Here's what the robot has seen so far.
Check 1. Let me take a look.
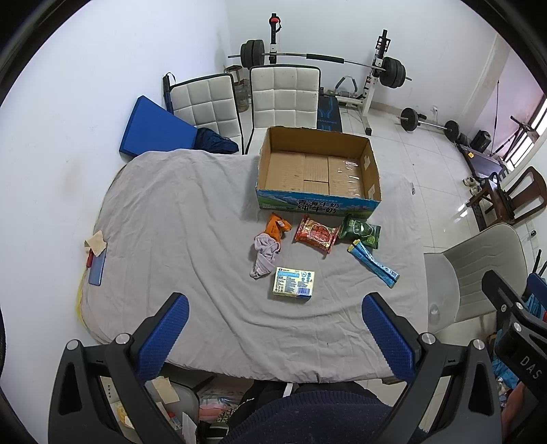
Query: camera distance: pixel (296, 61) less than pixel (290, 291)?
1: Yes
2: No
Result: 2
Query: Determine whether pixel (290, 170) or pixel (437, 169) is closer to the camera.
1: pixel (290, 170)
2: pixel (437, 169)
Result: 1
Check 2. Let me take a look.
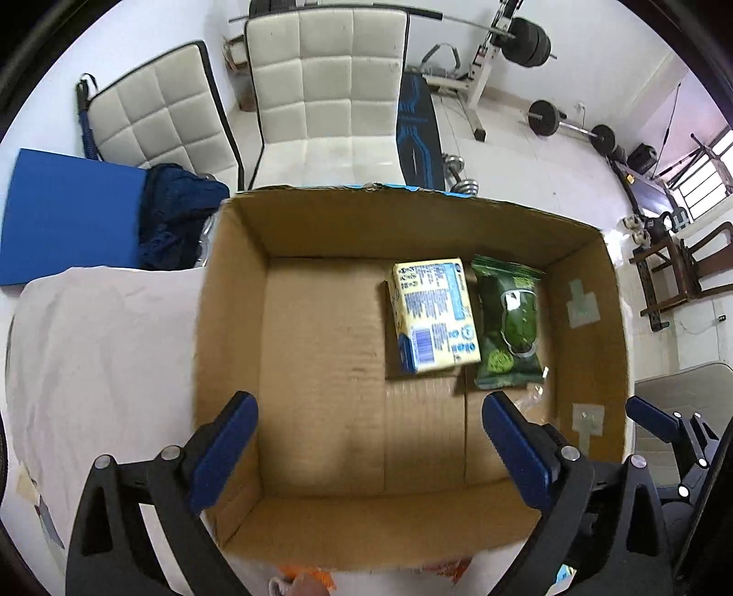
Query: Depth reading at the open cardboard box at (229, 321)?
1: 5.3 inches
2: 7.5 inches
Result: 2
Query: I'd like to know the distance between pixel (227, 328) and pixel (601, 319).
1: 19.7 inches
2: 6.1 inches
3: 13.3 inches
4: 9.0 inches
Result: 3
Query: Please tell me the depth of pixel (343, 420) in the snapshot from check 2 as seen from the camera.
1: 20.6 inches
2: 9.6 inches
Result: 2
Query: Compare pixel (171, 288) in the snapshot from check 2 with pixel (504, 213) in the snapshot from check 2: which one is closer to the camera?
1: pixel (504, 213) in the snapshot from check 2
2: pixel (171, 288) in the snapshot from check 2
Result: 1
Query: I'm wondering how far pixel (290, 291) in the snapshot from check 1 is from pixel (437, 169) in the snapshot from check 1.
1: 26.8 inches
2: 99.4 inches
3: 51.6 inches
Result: 2
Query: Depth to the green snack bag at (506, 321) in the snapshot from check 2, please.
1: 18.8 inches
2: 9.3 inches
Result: 2
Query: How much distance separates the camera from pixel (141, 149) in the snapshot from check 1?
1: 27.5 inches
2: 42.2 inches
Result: 1
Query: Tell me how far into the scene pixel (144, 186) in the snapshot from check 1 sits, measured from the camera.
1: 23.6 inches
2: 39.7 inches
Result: 1
